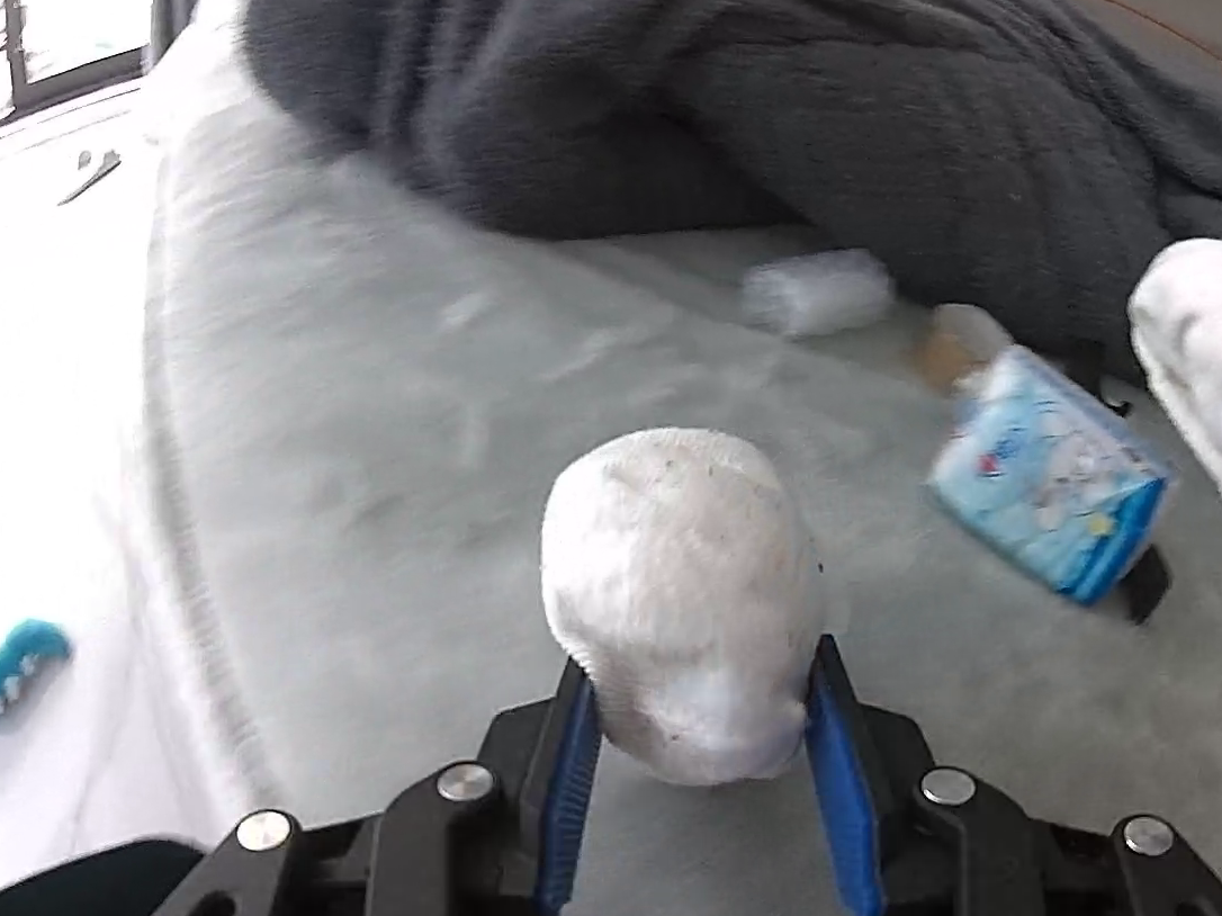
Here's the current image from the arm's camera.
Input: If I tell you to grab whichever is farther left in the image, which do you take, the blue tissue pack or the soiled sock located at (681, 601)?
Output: the soiled sock
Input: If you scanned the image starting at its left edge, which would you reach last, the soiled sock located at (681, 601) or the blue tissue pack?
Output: the blue tissue pack
